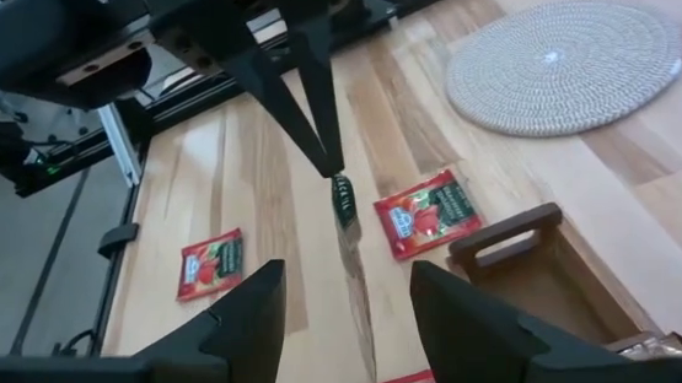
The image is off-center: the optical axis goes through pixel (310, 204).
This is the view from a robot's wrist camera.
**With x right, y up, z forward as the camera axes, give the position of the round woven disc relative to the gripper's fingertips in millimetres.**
(230, 151, 265)

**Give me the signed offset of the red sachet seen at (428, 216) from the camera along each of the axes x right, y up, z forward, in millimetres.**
(100, -9, 342)

